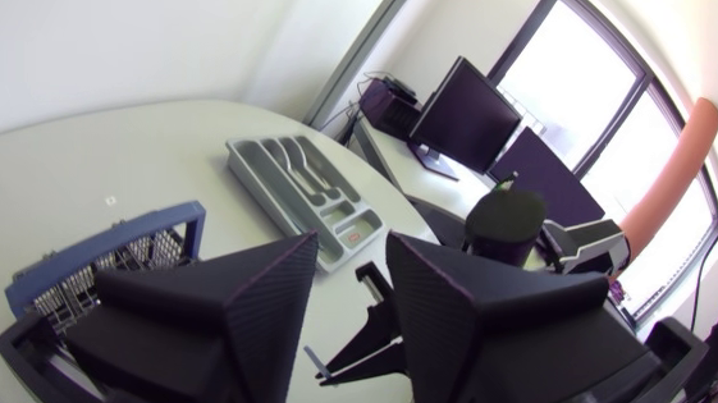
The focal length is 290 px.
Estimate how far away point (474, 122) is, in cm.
137.0
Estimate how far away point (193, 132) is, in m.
0.638
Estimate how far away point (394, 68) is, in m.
2.217
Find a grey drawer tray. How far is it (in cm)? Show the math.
Location: (335, 215)
Edge pixels: (254, 138), (356, 252)
Size in pixels = sqrt((356 - 254)^2 + (252 - 138)^2) = 153 px
Real size ≈ 35.4 cm
Distance = focal length * real size / size in pixels = 290 * 35.4 / 153 = 67.1 cm
